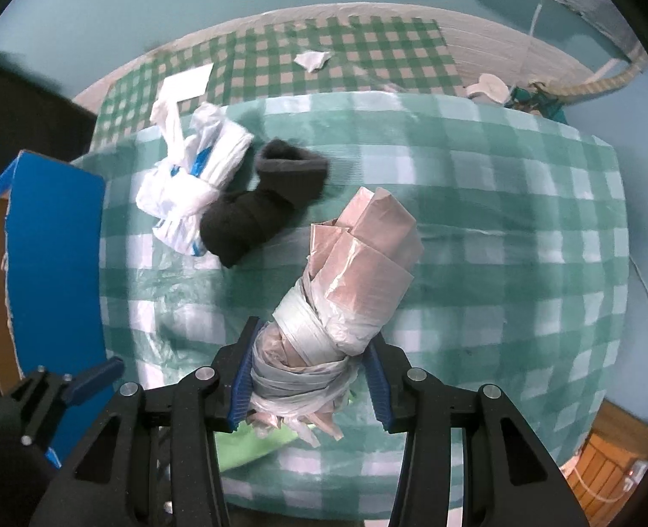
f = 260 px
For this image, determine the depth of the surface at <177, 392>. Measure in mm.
The depth is 64 mm.
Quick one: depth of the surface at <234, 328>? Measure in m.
Maybe 0.178 m.
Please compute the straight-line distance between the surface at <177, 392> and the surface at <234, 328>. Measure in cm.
Estimated: 11.6 cm.
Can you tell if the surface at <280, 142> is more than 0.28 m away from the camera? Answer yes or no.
no
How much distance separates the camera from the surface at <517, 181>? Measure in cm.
Roughly 15.8 cm from the viewpoint.
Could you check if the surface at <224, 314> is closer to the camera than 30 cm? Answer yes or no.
yes
